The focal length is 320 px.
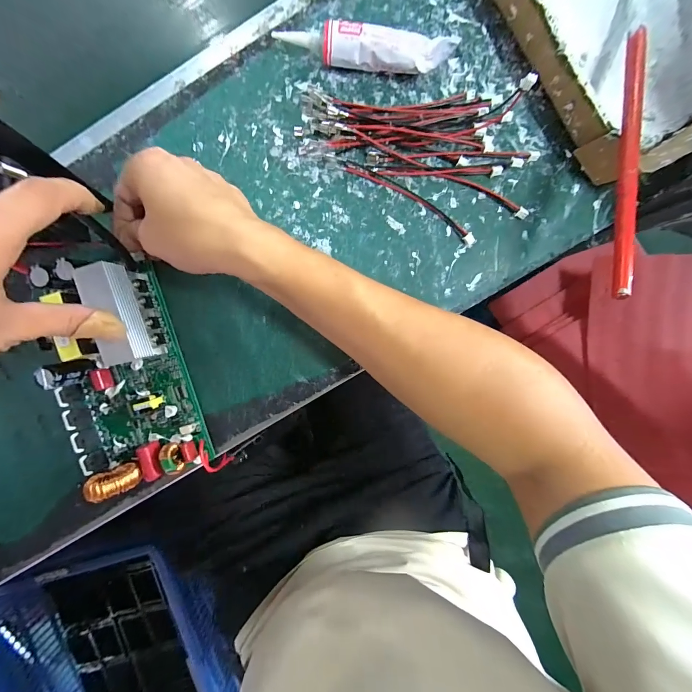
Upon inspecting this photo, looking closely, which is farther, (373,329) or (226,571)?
(226,571)

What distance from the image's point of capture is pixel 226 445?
28.9cm

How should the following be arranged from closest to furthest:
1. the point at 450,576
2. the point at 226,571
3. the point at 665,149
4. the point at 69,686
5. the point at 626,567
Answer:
the point at 626,567 < the point at 665,149 < the point at 450,576 < the point at 226,571 < the point at 69,686

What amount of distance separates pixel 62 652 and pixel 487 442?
1.272 m

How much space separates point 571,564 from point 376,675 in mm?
154

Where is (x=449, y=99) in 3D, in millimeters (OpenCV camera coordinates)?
(83, -197, 258)

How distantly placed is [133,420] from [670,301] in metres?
0.908

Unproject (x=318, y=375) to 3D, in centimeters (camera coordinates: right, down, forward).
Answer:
(-2.4, 2.6, 27.8)

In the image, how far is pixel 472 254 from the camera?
10.50 inches

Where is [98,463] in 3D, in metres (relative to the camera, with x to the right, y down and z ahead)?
(-0.211, 0.100, 0.274)

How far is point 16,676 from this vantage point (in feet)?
2.517

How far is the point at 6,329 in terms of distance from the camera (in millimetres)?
168

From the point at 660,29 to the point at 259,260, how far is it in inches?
14.10

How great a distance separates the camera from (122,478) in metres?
0.254

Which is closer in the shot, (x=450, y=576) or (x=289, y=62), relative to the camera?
(x=289, y=62)

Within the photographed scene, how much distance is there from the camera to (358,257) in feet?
0.879

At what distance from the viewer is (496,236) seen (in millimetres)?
266

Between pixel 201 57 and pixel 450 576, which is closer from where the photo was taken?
pixel 201 57

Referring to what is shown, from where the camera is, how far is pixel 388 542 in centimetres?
37.5

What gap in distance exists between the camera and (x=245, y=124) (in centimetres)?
26.1

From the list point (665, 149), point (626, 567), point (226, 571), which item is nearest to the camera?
point (626, 567)

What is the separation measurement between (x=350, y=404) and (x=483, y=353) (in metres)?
0.274

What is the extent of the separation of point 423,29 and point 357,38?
0.206 feet
